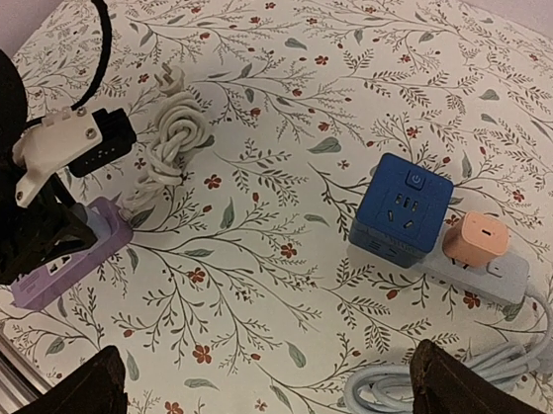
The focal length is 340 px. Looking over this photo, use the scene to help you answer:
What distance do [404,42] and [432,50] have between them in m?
0.040

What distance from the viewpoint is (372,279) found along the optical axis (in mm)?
289

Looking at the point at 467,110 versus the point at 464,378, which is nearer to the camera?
the point at 464,378

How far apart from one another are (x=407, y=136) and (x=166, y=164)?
249mm

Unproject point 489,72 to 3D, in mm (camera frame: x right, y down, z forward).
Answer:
(281, -173, 359)

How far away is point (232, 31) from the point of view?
42.1 centimetres

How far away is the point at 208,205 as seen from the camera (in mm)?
330

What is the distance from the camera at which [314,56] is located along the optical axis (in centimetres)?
38.7

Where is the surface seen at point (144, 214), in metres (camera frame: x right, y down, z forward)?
(-0.136, 0.009, 0.332)

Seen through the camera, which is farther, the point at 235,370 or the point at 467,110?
the point at 467,110

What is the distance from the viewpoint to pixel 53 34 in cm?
49.3

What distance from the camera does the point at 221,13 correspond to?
439 millimetres

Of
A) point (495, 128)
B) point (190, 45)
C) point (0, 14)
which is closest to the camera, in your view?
point (495, 128)

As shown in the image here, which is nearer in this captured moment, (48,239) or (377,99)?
(48,239)

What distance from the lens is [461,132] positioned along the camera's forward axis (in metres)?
0.331

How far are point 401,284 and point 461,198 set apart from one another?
109 millimetres

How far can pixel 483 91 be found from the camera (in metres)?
0.349

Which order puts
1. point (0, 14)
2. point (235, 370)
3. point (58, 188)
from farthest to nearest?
point (0, 14) > point (235, 370) > point (58, 188)

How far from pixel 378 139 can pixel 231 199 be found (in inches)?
6.41

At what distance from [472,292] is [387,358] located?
3.94 inches

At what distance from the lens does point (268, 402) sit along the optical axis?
0.847ft

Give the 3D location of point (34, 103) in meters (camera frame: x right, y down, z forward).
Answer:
(-0.387, -0.163, 0.425)

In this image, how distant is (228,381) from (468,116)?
37.5cm
